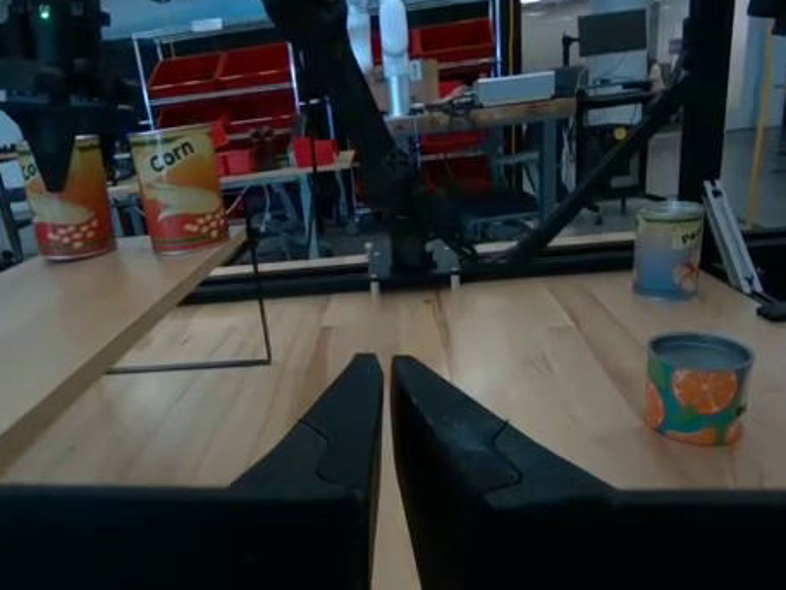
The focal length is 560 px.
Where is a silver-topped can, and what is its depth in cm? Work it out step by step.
Pixel: (671, 221)
Edges: (665, 298), (672, 202)
Size in pixels = √((672 − 665)² + (298 − 202)²) = 96 px
Actual size ≈ 10.9 cm
Depth = focal length × actual size / size in pixels = 560 × 10.9 / 96 = 63.6 cm
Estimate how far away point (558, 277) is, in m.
0.741
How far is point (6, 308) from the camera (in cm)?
36.8
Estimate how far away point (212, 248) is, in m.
0.464
